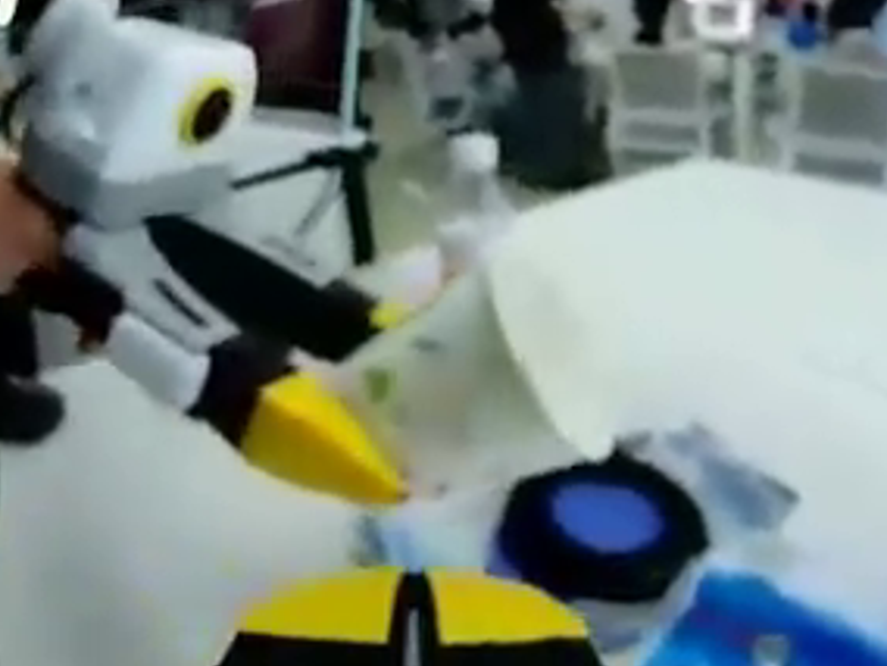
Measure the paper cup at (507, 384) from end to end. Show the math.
Real span: about 6.7 cm
Edges: (401, 461), (588, 326)
Span in the image = sqrt((588 - 401)^2 + (461 - 326)^2) = 231 px
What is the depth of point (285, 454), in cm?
18.3
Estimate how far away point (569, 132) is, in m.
3.588
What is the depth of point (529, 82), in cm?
358.3
